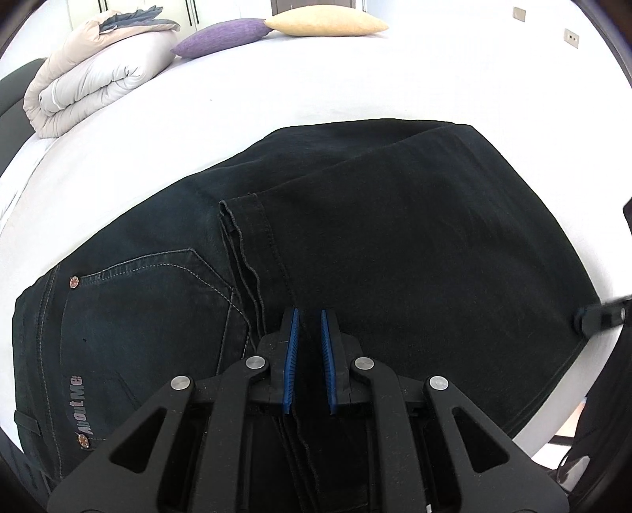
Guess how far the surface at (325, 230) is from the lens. 167 millimeters.
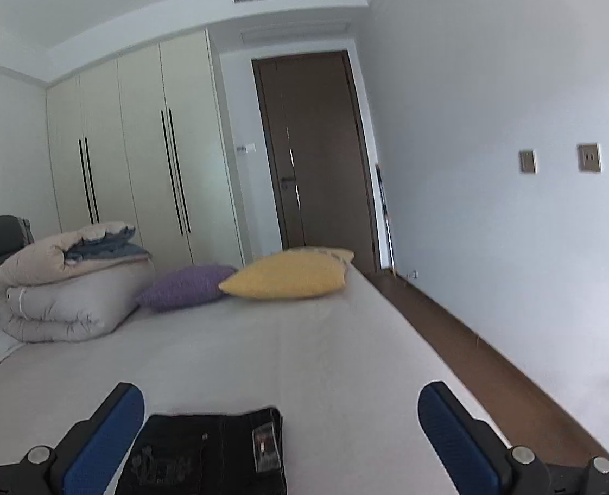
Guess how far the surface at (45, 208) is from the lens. 2449 millimeters.
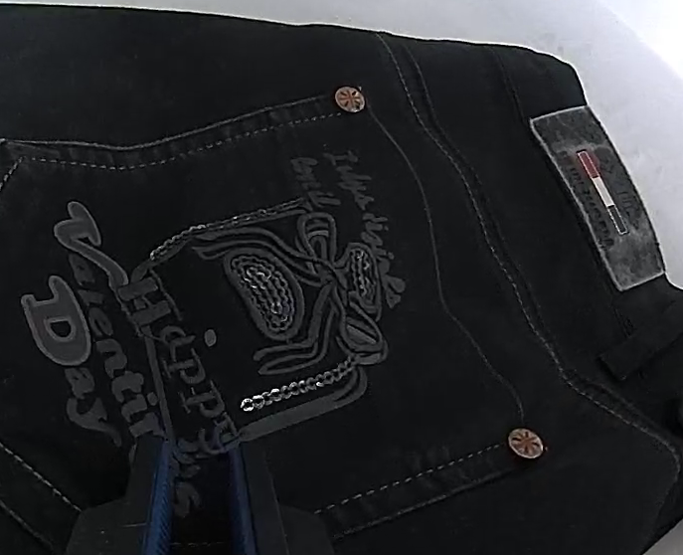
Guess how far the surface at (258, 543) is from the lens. 85 millimeters.
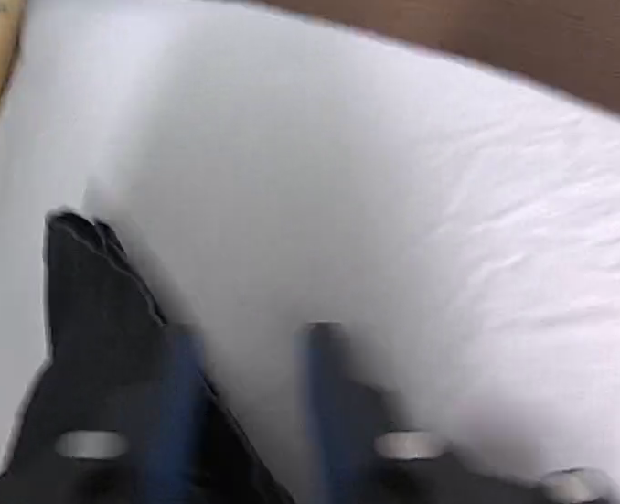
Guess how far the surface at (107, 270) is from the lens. 220 millimeters.
